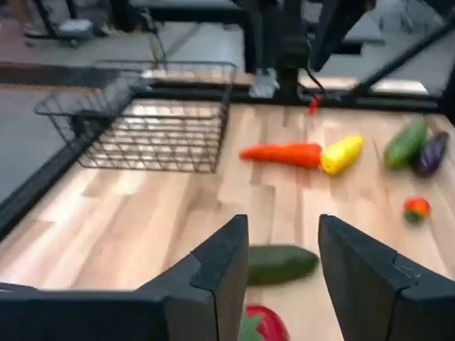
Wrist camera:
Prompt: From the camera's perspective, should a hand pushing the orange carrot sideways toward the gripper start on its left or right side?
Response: Right

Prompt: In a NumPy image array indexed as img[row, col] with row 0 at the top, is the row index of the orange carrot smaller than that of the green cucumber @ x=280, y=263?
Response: Yes

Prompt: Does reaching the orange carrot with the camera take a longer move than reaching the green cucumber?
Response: Yes

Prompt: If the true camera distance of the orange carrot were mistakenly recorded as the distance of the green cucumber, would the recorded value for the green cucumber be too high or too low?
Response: Too high

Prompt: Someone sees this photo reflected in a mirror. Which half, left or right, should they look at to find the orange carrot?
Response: Left

